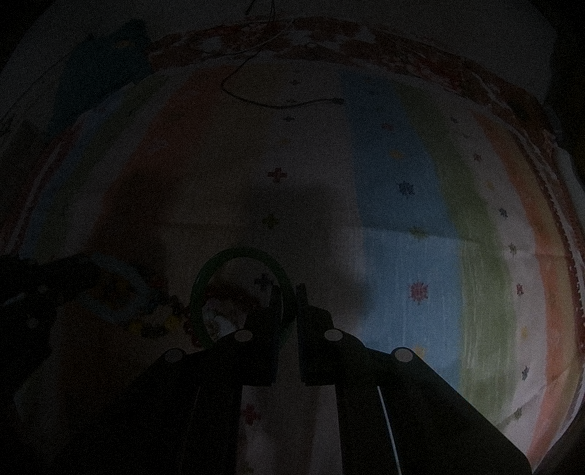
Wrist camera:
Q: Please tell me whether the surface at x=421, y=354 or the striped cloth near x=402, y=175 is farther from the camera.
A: The striped cloth near x=402, y=175.
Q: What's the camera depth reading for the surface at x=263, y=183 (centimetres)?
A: 22.7 centimeters.
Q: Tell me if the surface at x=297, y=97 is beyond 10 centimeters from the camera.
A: Yes.
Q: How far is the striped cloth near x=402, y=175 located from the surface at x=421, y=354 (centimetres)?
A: 19.3 centimeters.
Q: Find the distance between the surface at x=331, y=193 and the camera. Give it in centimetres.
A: 22.0 centimeters.
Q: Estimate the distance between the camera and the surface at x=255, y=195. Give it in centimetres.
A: 22.0 centimeters.
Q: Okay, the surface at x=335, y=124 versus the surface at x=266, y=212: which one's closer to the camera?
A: The surface at x=266, y=212.
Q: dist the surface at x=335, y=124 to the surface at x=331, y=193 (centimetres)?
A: 12.6 centimeters.
